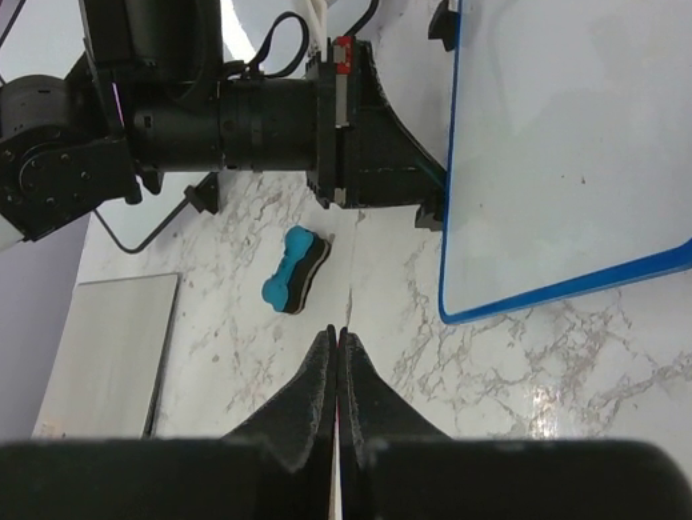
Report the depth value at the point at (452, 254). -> Approximately 321 mm.
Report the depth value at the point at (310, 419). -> Approximately 84 mm.
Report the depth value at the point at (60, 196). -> Approximately 275 mm.
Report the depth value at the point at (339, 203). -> Approximately 312 mm.
